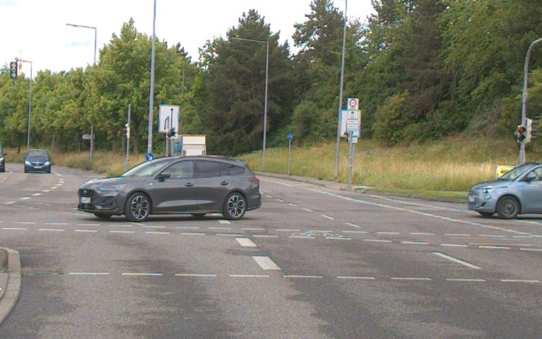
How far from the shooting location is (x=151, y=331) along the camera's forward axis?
765 centimetres

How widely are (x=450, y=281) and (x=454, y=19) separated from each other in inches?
2186

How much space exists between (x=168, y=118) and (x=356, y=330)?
154 ft

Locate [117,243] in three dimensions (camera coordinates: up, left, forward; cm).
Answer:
(-118, 257, 1482)

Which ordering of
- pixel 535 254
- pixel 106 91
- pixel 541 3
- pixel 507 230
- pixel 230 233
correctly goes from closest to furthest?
pixel 535 254 → pixel 230 233 → pixel 507 230 → pixel 541 3 → pixel 106 91

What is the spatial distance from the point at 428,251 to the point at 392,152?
54.3 metres

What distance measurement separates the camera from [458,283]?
11110 millimetres

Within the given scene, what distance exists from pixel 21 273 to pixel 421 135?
6316 centimetres

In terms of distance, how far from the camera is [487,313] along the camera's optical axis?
9123 mm

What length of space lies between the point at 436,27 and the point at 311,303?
2567 inches

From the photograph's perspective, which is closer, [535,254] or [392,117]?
[535,254]

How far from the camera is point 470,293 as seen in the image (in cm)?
1037

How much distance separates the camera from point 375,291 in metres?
10.3

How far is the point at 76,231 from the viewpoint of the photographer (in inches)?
669

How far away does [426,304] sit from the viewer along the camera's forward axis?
9.65 metres

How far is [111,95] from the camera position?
6161 centimetres

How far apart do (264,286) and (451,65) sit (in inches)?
2515

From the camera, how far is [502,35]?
191ft

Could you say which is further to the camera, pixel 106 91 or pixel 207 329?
pixel 106 91

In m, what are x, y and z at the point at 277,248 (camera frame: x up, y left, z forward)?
(-1.23, -0.11, 14.66)

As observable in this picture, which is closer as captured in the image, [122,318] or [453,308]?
[122,318]

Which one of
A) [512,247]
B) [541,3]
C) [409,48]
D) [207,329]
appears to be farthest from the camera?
[409,48]

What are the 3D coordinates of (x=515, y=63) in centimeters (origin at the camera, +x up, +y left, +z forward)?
(644, -1545, 5821)
